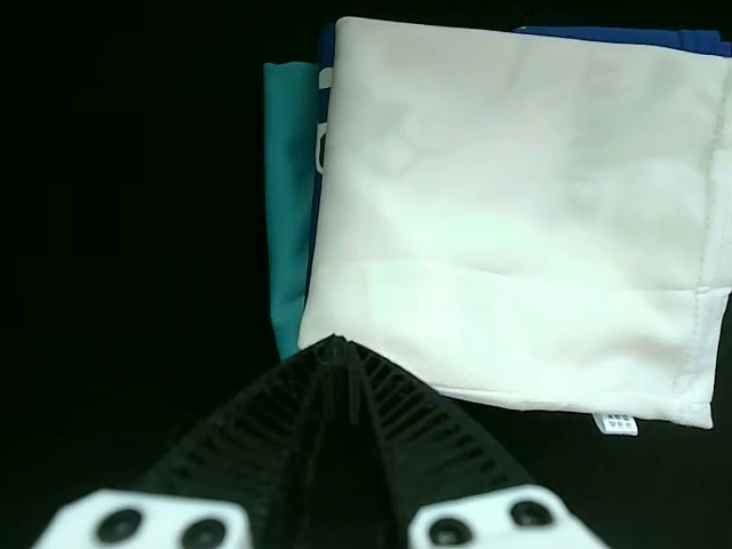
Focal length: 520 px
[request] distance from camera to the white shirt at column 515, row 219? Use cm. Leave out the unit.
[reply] 22.4
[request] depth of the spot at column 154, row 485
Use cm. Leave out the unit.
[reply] 8.1
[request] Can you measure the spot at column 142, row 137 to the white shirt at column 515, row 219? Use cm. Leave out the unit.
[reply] 18.2
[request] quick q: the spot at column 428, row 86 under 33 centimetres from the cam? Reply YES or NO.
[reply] YES
